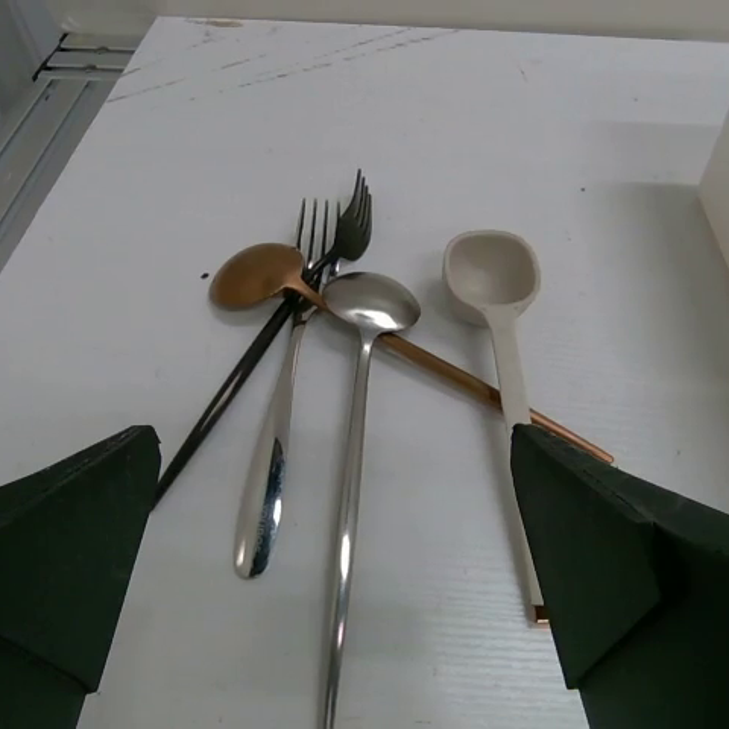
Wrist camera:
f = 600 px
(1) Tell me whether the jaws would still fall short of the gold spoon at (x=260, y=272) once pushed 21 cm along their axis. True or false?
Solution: false
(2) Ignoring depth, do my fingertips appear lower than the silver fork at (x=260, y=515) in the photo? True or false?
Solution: false
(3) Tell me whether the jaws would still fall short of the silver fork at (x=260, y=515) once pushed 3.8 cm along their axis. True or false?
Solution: false
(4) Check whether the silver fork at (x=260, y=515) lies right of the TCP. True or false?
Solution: false
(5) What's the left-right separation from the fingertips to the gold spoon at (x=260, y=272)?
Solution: left by 3.9 cm
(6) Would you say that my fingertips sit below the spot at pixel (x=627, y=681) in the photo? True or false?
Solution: false
